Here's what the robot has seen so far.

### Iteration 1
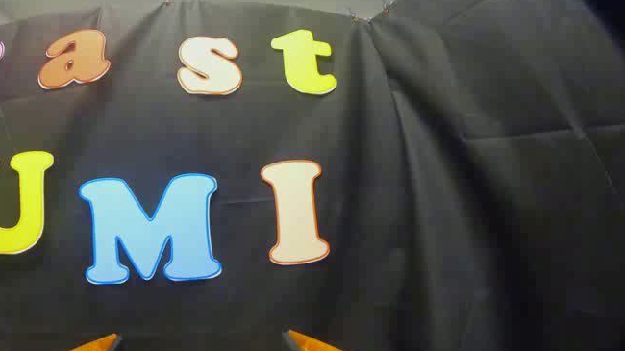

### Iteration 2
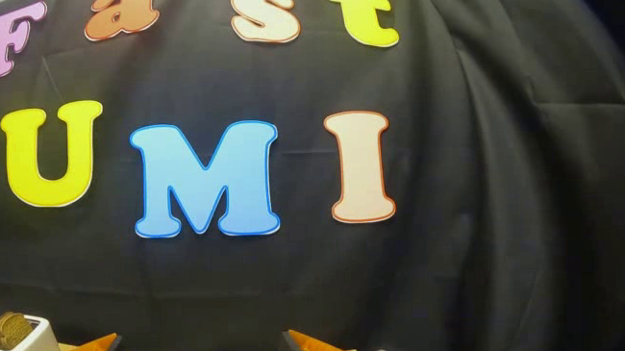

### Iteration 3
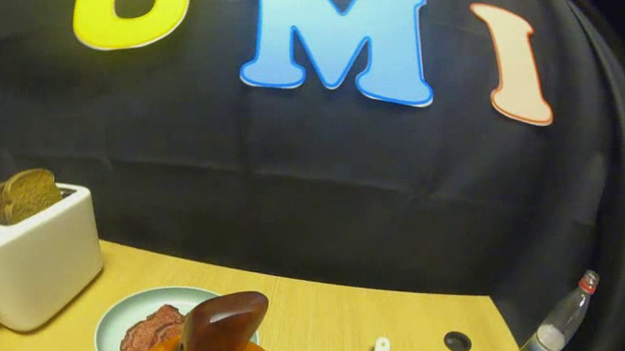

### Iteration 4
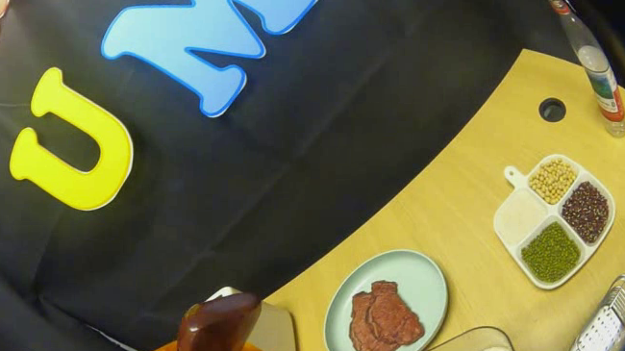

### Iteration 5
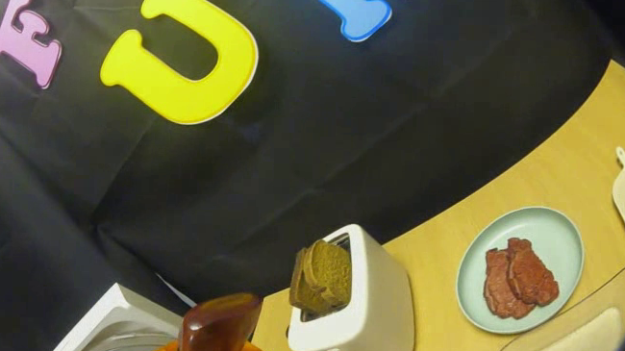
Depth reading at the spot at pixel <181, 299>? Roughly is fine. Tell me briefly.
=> Maybe 0.73 metres.
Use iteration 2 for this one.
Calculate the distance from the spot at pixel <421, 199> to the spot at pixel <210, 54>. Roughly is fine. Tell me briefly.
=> Just about 0.66 metres.
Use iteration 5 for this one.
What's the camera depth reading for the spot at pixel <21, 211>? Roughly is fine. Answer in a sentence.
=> The depth is 0.57 metres.
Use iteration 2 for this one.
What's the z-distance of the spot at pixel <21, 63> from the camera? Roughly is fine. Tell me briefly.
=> Close to 0.52 metres.
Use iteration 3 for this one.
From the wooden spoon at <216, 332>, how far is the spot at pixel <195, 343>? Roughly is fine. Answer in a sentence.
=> They're about 0.01 metres apart.
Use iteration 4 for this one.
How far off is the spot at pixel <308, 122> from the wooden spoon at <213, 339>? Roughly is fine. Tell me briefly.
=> ~0.48 metres
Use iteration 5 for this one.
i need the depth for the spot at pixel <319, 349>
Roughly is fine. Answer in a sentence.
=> The camera is 0.32 metres from the spot at pixel <319, 349>.
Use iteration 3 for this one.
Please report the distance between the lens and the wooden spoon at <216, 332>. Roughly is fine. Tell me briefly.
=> Looks like 0.08 metres.
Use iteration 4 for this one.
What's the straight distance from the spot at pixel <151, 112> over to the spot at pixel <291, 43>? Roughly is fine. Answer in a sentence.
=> It's about 0.29 metres.
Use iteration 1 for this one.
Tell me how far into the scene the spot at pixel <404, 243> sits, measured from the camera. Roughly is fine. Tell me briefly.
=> Maybe 0.84 metres.
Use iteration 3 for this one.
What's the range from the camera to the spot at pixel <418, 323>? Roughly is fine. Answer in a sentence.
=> It's roughly 0.40 metres from the lens.
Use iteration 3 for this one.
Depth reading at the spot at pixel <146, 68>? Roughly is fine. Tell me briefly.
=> 0.47 metres or so.
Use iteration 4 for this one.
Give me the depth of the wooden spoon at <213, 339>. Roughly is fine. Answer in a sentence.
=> That's 0.08 metres.
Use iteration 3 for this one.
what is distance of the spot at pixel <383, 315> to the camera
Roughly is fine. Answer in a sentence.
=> I'd estimate 0.41 metres.
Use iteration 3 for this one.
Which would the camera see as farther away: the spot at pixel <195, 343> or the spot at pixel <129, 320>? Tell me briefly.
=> The spot at pixel <129, 320>.
